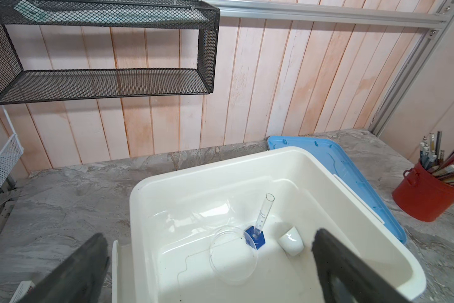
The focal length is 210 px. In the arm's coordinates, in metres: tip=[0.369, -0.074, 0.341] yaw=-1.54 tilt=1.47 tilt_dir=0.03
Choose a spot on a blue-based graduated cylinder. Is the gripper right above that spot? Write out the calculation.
Blue-based graduated cylinder: pixel (262, 214)
Spot straight below the gripper: below the picture
Offset right in the picture: about 0.115 m
Offset up in the picture: about 0.186 m
Picture right, in the arm's axes = (cos(yaw), sin(yaw)) = (cos(-1.54), sin(-1.54)) = (0.031, -1.000)
Picture up, in the arm's axes = (-sin(yaw), cos(yaw)) = (1.000, 0.031)
Move = offset right * picture right + offset up * picture up = 0.115 * (0.031, -1.000) + 0.186 * (1.000, 0.031) = (0.190, -0.109) m
Goal = tip + move = (0.369, -0.074) + (0.190, -0.109) = (0.559, -0.183) m
Distance to move = sqrt(0.190^2 + (-0.109)^2) = 0.219 m
Lined up (within 0.02 m)? 0.219 >= 0.02, so no
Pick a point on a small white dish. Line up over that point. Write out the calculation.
Small white dish: pixel (291, 241)
Spot straight below the gripper: below the picture
Offset right in the picture: about 0.180 m
Offset up in the picture: about 0.174 m
Picture right, in the arm's axes = (cos(yaw), sin(yaw)) = (cos(-1.54), sin(-1.54)) = (0.031, -1.000)
Picture up, in the arm's axes = (-sin(yaw), cos(yaw)) = (1.000, 0.031)
Move = offset right * picture right + offset up * picture up = 0.180 * (0.031, -1.000) + 0.174 * (1.000, 0.031) = (0.180, -0.175) m
Goal = tip + move = (0.369, -0.074) + (0.180, -0.175) = (0.549, -0.249) m
Distance to move = sqrt(0.180^2 + (-0.175)^2) = 0.251 m
Lined up already (within 0.02 m)? 0.251 >= 0.02, so no
